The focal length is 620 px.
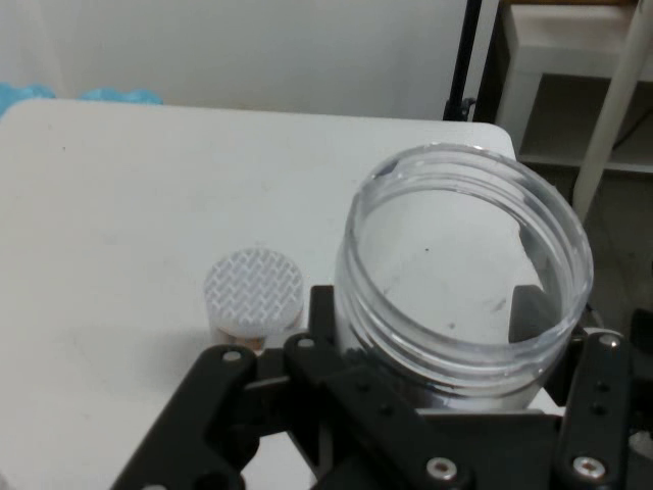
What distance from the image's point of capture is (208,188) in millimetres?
640

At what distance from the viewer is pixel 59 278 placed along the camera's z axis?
0.549 meters

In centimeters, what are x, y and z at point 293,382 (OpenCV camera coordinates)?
(-0.8, 3.1, 14.0)

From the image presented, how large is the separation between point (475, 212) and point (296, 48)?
3.181 ft

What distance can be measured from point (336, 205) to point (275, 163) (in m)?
0.093

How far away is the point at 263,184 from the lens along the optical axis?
2.123 ft

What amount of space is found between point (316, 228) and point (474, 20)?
1.257 ft

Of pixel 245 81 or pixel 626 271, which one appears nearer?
pixel 245 81

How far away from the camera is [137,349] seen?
1.633 ft

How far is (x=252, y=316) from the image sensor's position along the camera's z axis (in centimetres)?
37.6

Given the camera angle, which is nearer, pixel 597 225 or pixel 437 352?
pixel 437 352

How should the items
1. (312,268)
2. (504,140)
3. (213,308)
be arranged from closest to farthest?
(213,308)
(312,268)
(504,140)

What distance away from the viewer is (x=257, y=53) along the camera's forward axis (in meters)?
1.099

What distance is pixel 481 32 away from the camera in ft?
3.360

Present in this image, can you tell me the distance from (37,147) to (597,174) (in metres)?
0.947

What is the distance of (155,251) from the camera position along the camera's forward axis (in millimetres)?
574

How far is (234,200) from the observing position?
2.061 feet

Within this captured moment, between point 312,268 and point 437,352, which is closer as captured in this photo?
point 437,352

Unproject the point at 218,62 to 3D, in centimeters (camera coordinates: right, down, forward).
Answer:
(-19.5, -32.7, 111.4)

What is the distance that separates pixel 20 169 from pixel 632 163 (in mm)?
1061

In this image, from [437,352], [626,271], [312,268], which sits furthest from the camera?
[626,271]

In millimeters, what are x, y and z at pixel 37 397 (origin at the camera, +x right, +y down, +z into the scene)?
(-217, 115, 466)

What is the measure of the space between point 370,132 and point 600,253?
0.819m
